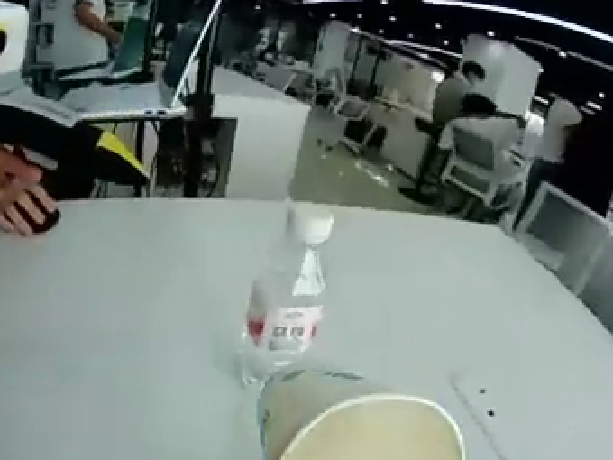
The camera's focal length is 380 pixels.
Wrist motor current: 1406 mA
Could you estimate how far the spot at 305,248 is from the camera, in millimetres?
278 millimeters

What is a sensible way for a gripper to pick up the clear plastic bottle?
Grip its sides gently, keeping it upright.

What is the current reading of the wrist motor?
1406 mA

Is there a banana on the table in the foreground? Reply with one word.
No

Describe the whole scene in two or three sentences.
A pale table fills the foreground, with a paper cup close to the camera and a clear, white-capped bottle behind it. Someone's hand rests at the left edge of the table. Beyond is an indoor workspace with chairs, more furniture and several people.

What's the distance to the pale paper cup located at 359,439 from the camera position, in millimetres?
113 millimeters

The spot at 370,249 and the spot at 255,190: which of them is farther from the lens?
the spot at 255,190

